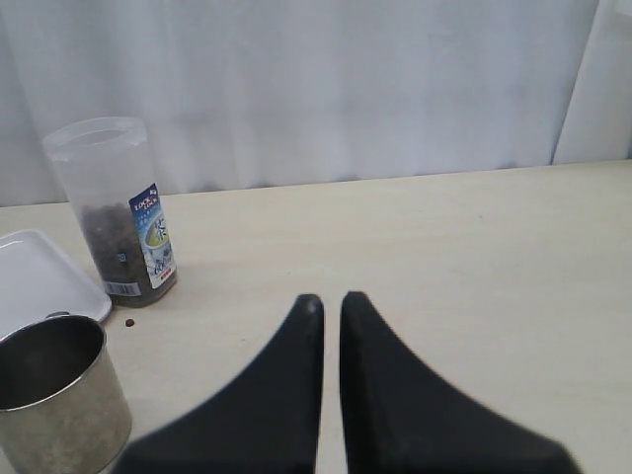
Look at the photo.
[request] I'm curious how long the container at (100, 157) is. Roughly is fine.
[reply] around 0.18 metres
